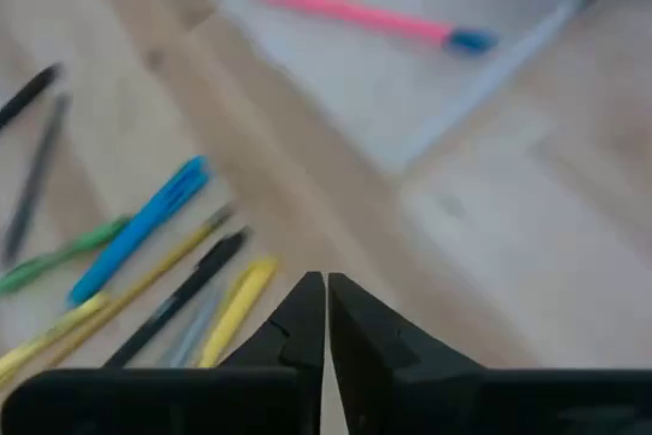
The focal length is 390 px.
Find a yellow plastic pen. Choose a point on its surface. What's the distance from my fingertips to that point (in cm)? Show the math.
Where the fingertips would meet: at (323, 286), depth ~ 10.9 cm
Yellow plastic pen: at (217, 219), depth ~ 26.3 cm
Ahead = object depth - fingertip depth = 26.3 - 10.9 = 15.4 cm
Right of the fingertips ~ -5.6 cm
Down from the fingertips ~ -1.9 cm
Distance = sqrt(ahead**2 + right**2 + down**2) = sqrt(15.4**2 + (-5.6)**2 + (-1.9)**2) = 16.5 cm
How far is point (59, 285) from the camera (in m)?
0.29
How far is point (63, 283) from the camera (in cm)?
29.1
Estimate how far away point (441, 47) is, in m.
0.24
